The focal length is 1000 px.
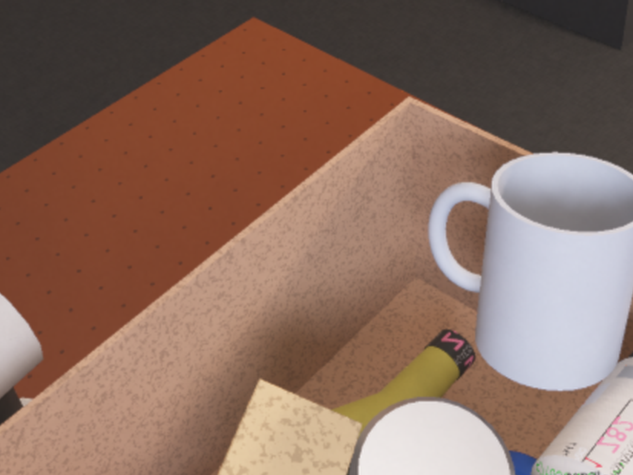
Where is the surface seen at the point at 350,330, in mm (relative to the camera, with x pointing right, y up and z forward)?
(24, -66, 709)

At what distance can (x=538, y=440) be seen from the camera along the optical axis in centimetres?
64.3

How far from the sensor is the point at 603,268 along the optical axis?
483mm

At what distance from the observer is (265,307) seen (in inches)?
24.08

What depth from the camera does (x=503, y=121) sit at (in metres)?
2.031

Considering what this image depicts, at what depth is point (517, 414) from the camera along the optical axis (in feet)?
2.162

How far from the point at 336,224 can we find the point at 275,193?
0.695 feet

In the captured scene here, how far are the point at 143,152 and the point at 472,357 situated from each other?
0.385 metres

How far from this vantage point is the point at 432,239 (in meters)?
0.560

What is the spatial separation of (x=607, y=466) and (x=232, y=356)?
0.772 feet

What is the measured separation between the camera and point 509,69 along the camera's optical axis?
2.153 meters

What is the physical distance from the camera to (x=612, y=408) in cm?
50.2

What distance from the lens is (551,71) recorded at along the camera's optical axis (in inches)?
84.10

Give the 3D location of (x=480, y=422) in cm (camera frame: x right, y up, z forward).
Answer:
(8.5, -9.5, 51.3)

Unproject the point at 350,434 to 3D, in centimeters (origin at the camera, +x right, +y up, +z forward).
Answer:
(1.7, -9.9, 50.5)
